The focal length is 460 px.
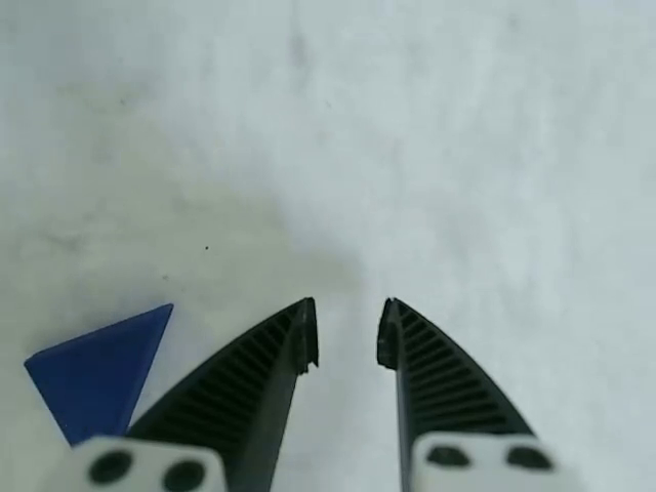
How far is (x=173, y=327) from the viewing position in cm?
16.6

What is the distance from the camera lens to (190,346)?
0.550 feet

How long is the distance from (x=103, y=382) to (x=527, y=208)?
0.157m

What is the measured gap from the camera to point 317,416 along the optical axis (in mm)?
175

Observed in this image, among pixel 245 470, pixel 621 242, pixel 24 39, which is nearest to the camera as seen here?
pixel 245 470

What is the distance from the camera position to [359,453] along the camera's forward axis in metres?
0.178

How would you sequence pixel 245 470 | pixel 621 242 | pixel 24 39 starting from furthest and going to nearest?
pixel 621 242, pixel 24 39, pixel 245 470

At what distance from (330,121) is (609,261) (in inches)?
4.44

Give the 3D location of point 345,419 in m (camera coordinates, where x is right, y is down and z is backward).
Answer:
(0.003, 0.066, -0.175)

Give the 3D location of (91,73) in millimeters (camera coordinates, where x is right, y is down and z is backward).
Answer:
(-80, -56, -151)

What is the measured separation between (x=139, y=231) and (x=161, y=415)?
89mm

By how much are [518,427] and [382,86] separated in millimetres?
113

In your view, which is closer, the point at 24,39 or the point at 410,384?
the point at 410,384

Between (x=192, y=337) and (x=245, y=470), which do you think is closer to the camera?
(x=245, y=470)

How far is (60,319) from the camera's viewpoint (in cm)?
16.3

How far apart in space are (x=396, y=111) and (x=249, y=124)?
5.0cm

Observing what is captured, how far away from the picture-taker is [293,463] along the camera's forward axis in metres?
0.179

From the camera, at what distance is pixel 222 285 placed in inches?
6.43

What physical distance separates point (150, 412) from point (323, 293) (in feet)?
0.273

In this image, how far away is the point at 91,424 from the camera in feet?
0.503

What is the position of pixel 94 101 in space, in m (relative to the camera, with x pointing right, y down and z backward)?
(-0.081, -0.048, -0.153)

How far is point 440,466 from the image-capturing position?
74mm

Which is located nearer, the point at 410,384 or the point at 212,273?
the point at 410,384
